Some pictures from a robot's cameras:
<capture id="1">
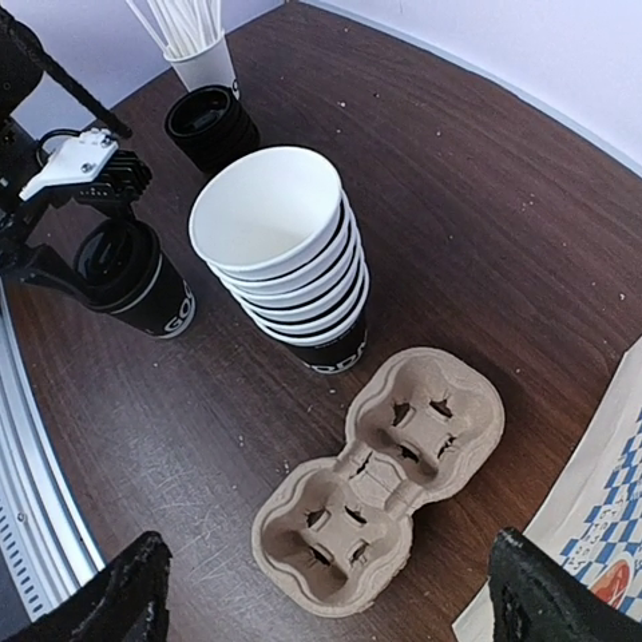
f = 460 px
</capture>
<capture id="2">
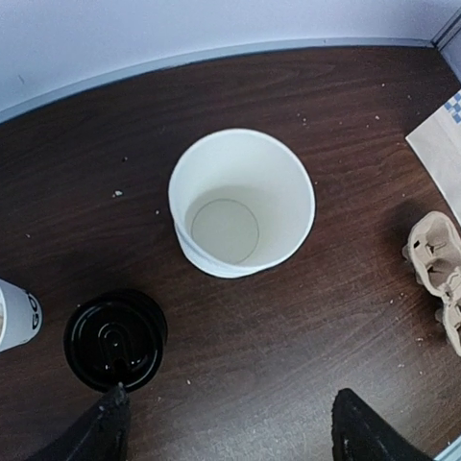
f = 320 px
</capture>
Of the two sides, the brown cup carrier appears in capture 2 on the right.
